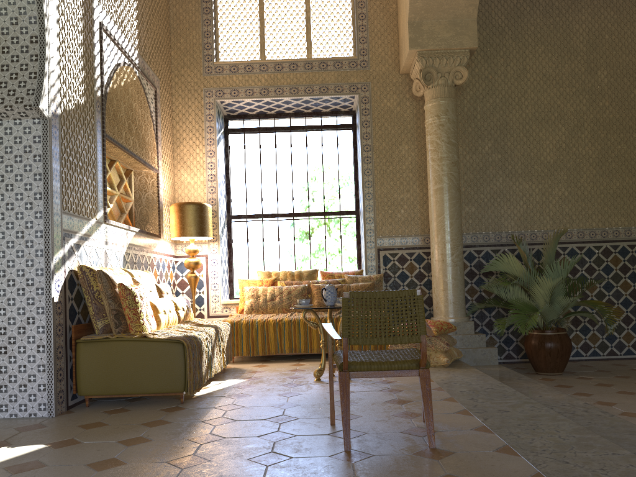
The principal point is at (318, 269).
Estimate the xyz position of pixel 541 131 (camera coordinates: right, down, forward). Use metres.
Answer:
(4.36, -2.69, 10.71)

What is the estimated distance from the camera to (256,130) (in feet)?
38.5

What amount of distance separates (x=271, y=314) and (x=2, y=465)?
5910 mm

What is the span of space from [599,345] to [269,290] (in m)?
6.43

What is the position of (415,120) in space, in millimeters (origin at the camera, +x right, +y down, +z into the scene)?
(1912, -2901, 10749)

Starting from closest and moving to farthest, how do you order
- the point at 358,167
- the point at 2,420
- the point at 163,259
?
the point at 2,420 < the point at 163,259 < the point at 358,167

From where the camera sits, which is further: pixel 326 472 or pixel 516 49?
pixel 516 49

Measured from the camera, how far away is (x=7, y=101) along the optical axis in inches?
221

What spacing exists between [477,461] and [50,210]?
473 cm

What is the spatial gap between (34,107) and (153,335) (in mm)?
2648

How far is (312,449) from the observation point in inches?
166

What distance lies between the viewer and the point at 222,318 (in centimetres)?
1066

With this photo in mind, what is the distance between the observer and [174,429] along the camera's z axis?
196 inches

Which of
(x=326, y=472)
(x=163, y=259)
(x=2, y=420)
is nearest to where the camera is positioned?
(x=326, y=472)

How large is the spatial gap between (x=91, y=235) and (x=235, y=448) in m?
3.72

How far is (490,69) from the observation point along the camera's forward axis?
10.8 meters

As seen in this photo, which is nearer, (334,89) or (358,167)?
(334,89)

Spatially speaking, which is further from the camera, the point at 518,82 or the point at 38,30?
the point at 518,82

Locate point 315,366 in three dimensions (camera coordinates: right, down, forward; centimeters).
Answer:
(-3, 152, 856)

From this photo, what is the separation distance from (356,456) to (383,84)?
27.8 feet

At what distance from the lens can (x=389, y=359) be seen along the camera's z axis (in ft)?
14.6

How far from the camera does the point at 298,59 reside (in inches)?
424

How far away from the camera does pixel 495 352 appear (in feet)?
30.6
